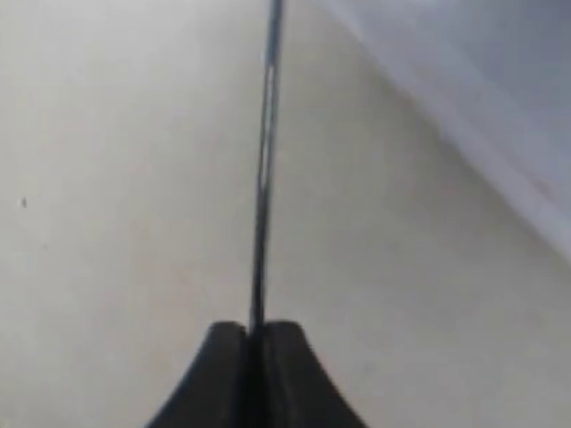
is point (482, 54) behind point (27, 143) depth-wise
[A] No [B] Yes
[A] No
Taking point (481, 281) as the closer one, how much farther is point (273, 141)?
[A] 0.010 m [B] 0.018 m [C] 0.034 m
[C] 0.034 m
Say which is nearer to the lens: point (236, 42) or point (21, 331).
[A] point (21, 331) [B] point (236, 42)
[B] point (236, 42)
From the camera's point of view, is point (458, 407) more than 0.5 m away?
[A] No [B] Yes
[A] No
